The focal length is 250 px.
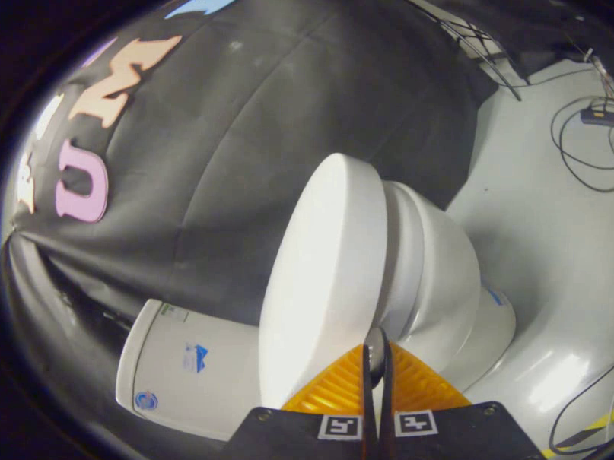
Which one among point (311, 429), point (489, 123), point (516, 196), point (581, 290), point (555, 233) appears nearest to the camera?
point (311, 429)

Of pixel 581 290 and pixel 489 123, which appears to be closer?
pixel 581 290

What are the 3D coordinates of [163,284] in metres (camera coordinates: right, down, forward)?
(-0.540, 0.202, 0.784)

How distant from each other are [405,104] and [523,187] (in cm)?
40.5

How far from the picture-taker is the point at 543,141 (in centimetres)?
40.0

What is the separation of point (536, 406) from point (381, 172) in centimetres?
73.4

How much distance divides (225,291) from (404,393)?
33.01 inches

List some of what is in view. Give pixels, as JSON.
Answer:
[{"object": "smooth white plastic toilet lid", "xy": [324, 274]}, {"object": "white ceramic toilet bowl", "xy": [442, 289]}]

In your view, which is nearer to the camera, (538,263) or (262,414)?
(262,414)

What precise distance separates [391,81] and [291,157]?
0.359 m

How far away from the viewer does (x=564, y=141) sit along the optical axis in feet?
1.077

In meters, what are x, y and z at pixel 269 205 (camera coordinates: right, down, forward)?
(-0.107, -0.079, 0.698)

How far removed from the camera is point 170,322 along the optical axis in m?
0.454

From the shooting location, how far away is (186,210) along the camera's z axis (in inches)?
26.78

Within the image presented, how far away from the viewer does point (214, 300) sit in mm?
843

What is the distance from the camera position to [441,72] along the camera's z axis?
537mm

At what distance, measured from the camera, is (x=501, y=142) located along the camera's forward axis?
566 millimetres

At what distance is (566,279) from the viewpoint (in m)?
0.253
